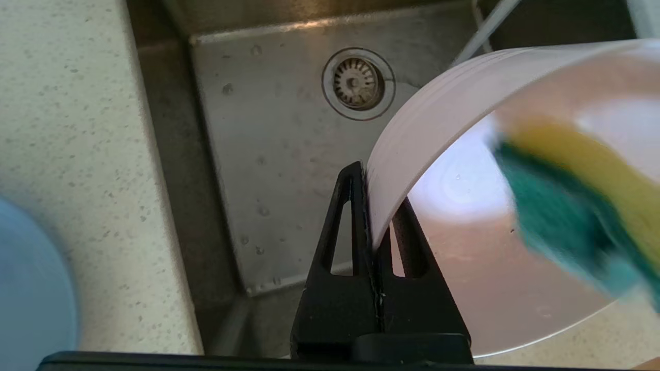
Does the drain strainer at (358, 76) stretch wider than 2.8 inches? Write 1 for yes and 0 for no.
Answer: 1
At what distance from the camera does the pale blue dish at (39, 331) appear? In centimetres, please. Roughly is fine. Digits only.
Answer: 21
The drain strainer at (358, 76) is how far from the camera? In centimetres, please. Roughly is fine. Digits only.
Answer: 52
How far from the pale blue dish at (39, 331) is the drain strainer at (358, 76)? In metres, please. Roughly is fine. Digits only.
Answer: 0.47
